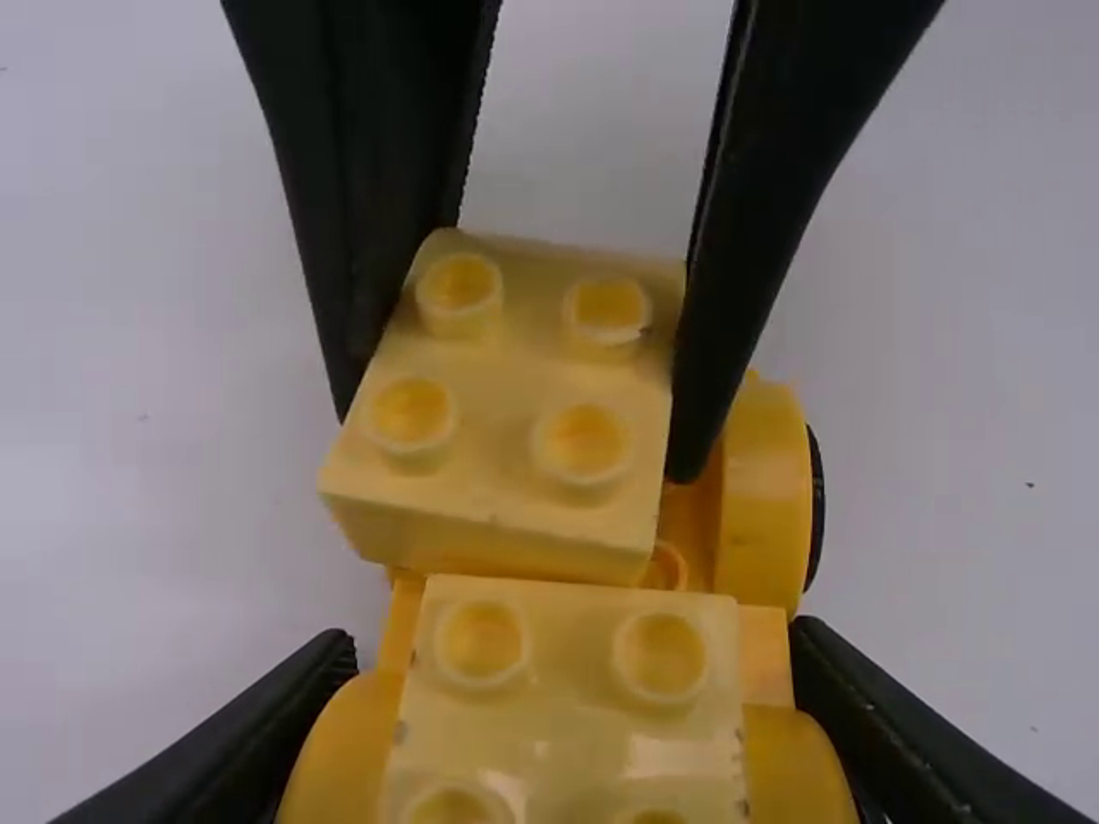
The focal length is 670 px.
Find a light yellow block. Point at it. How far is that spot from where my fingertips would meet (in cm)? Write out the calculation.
Where the fingertips would meet: pixel (567, 661), depth ≈ 9.5 cm
Light yellow block: pixel (464, 502), depth ≈ 6.4 cm
Forward = object depth − fingertip depth = 6.4 − 9.5 = -3.1 cm
Right of the fingertips ≈ -1.0 cm
Down from the fingertips ≈ -2.7 cm
Distance = √(forward² + right² + down²) = √((-3.1)² + (-1.0)² + (-2.7)²) = 4.2 cm
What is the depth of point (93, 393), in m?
0.133
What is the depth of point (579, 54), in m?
0.201
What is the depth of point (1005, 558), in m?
0.109
